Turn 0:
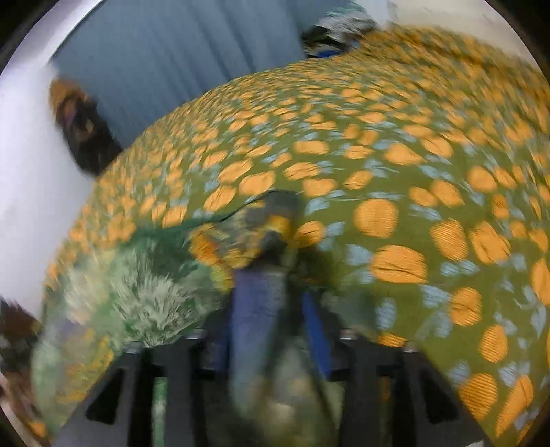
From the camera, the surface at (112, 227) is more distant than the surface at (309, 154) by 10.5 cm.
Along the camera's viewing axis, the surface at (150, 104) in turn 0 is 167.1 cm out.
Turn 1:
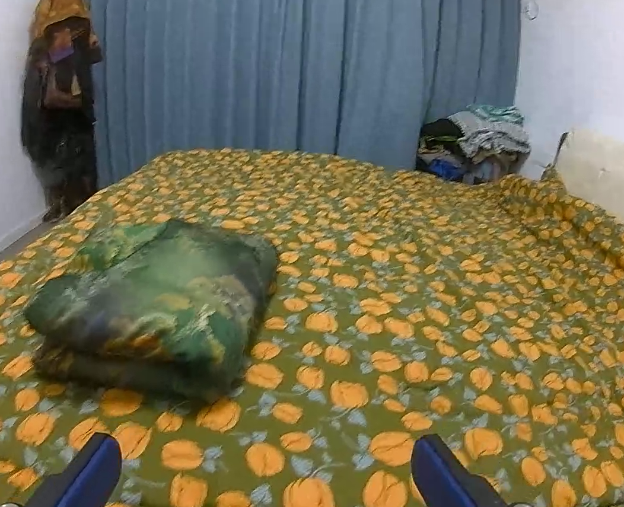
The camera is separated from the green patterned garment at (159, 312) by 35.9 cm.
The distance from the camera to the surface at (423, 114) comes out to 231.9 cm.
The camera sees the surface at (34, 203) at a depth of 211.4 cm.
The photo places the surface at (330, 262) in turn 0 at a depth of 15.8 cm.
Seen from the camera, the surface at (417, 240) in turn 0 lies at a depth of 13.3 cm.
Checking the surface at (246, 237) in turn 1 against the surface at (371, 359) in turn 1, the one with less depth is the surface at (371, 359) in turn 1.
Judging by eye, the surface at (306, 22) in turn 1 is 207.9 cm from the camera.
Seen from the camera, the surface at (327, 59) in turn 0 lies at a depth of 92.0 cm.
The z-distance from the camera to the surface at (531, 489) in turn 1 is 27.4 cm.
